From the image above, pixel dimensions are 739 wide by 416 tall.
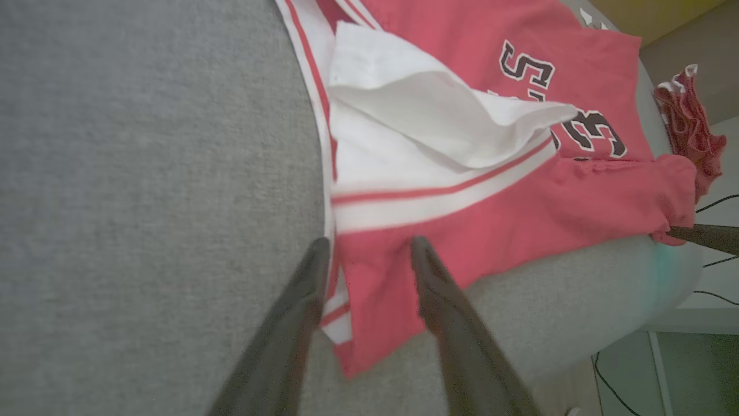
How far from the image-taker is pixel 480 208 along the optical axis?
156mm

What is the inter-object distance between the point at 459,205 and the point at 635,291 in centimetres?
26.8

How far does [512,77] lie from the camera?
193 millimetres

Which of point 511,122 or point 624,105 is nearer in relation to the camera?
point 511,122

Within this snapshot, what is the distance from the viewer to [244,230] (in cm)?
10.6

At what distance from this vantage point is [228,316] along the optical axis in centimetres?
10.2

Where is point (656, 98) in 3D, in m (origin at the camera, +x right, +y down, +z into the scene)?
(0.462, -0.196, 0.429)

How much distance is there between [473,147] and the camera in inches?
5.71

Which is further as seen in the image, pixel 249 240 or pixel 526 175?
pixel 526 175

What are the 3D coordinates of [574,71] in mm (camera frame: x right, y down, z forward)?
(182, -133, 243)

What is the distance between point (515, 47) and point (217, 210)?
22.2cm

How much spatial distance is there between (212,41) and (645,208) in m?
0.355

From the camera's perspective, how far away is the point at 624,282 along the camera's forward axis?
259 millimetres

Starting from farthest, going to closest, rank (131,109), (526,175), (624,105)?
(624,105)
(526,175)
(131,109)

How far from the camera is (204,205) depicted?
0.101 metres

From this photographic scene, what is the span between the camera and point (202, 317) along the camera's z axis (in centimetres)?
9.8

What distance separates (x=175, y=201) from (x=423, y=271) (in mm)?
88

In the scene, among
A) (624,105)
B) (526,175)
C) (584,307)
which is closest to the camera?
(526,175)

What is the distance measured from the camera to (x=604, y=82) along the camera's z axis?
27.3cm

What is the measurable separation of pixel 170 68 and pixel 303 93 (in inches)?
1.97

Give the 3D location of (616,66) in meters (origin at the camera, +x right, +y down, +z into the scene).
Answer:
(0.269, -0.168, 0.292)

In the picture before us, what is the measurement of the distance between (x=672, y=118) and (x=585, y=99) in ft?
1.089

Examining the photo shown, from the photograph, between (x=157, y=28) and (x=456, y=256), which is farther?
(x=456, y=256)
